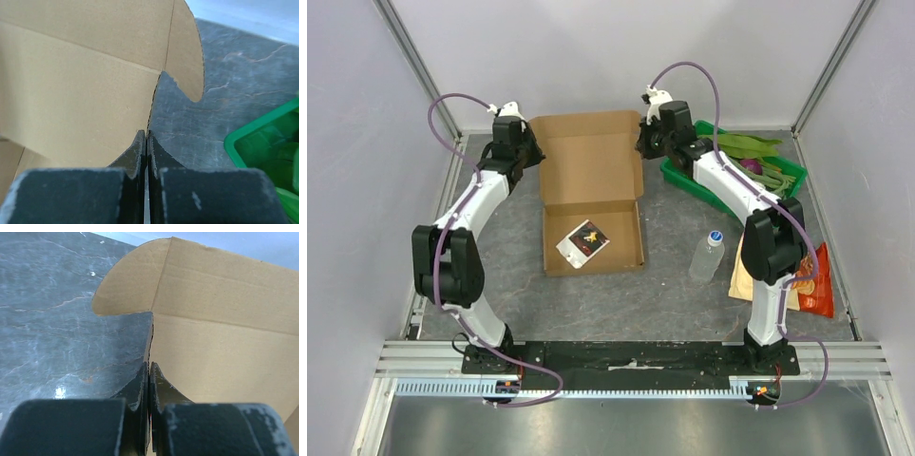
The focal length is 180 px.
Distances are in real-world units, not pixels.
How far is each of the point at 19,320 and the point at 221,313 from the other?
0.961ft

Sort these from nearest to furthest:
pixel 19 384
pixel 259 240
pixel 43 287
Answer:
1. pixel 19 384
2. pixel 43 287
3. pixel 259 240

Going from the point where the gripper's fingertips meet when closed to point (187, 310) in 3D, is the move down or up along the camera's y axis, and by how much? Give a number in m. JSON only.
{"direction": "up", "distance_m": 0.048}

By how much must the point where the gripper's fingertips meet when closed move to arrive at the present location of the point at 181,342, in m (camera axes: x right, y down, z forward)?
(0.030, -0.021, 0.021)

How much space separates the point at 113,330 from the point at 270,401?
0.26 m

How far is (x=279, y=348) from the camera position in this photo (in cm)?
19.2

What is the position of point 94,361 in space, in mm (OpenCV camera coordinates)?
(-97, 28, 306)

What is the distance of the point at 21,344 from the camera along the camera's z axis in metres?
0.28

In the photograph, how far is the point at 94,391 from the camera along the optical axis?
30.0 centimetres

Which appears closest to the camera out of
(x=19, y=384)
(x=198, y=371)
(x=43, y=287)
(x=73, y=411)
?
(x=73, y=411)

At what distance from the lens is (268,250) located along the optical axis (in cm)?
37.6

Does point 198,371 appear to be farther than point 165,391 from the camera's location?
Yes

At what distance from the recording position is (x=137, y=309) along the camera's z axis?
0.15m

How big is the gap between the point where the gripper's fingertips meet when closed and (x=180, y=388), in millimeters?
63

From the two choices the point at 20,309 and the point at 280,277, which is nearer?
the point at 280,277

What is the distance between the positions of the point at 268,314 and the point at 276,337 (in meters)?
0.03

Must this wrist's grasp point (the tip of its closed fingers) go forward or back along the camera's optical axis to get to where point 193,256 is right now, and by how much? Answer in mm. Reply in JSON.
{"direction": "back", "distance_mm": 20}

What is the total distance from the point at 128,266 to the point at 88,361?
21.5 centimetres

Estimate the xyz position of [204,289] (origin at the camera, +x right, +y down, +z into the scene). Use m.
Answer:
(0.042, -0.044, 0.145)

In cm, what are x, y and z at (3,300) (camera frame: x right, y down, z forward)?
(-22.8, -6.7, 27.8)

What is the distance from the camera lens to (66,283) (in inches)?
12.18

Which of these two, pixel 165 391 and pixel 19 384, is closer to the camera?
pixel 165 391

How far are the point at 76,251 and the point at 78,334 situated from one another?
0.15 m

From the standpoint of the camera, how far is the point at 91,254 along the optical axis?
0.33m

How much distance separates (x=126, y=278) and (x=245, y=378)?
0.17 meters

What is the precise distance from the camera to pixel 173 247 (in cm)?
12.3

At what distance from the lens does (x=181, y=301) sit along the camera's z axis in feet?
0.49
